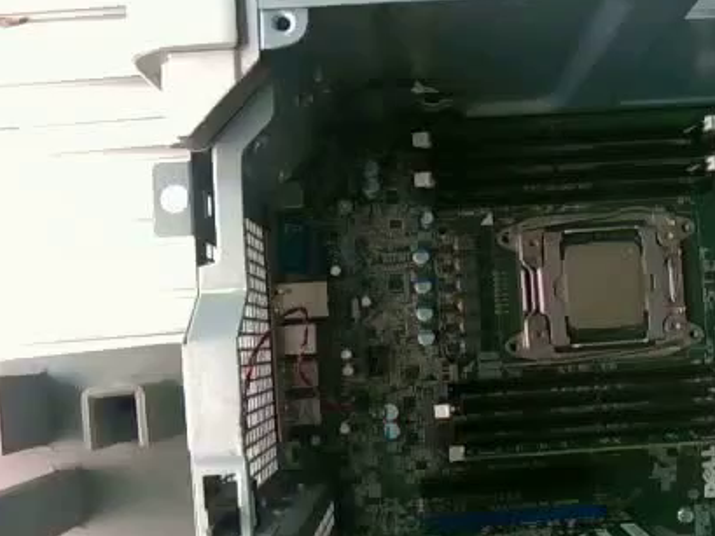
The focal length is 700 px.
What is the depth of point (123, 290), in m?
0.372
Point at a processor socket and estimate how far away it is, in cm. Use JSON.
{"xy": [600, 274], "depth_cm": 35.2}
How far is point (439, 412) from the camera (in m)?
0.337
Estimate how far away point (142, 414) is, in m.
0.327
